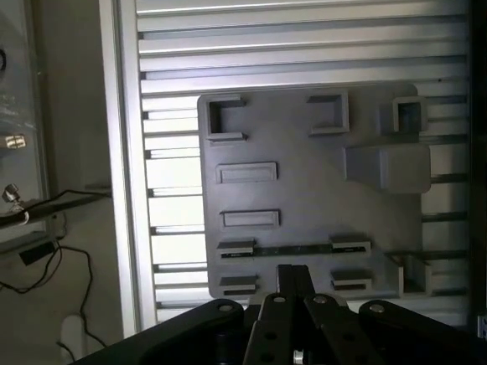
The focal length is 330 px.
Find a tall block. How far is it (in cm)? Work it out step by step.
Location: (385, 165)
Edges: (387, 145), (387, 192)
Size in the image = 192 - 145 = 47 px
Real size ≈ 2.7 cm
Depth = focal length * real size / size in the image = 330 * 2.7 / 47 = 19.0 cm
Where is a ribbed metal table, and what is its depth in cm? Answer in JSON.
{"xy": [293, 43], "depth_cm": 32.9}
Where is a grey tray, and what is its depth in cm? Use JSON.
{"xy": [303, 192], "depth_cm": 32.6}
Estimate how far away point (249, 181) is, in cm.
32.2
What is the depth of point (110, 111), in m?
0.335
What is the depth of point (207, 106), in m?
0.290
